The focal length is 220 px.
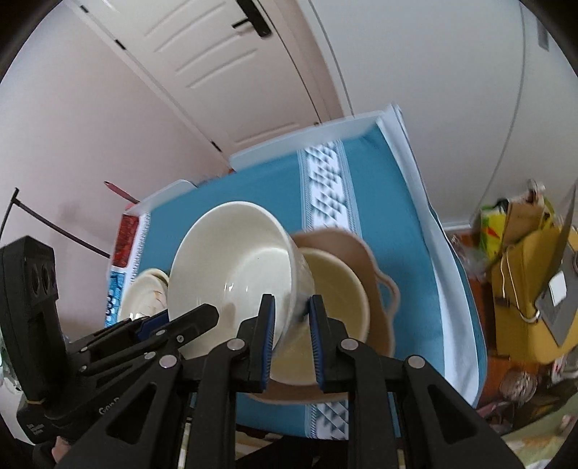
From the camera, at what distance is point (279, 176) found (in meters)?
0.35

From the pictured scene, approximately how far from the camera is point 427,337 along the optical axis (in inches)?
7.32

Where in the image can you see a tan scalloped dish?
(375, 288)

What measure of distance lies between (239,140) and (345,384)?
5.617 feet

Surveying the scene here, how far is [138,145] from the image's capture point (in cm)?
94.9

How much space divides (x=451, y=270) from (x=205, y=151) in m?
1.73

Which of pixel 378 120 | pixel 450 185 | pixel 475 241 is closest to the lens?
pixel 378 120

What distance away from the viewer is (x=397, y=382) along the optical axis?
6.3cm

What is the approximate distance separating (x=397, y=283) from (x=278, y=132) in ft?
4.90

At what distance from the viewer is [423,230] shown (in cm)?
22.4

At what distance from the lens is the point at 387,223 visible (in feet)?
0.83

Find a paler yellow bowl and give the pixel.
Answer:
(339, 295)

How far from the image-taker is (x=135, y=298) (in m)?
0.35

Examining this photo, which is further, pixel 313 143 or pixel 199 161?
pixel 199 161

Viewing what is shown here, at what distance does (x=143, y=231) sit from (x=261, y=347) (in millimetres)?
547

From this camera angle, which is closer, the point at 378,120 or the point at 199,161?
the point at 378,120

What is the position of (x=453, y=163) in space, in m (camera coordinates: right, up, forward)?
(0.507, 0.261, 0.524)

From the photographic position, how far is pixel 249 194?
36.7 centimetres

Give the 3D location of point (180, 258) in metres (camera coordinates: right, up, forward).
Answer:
(-0.089, -0.010, 0.162)
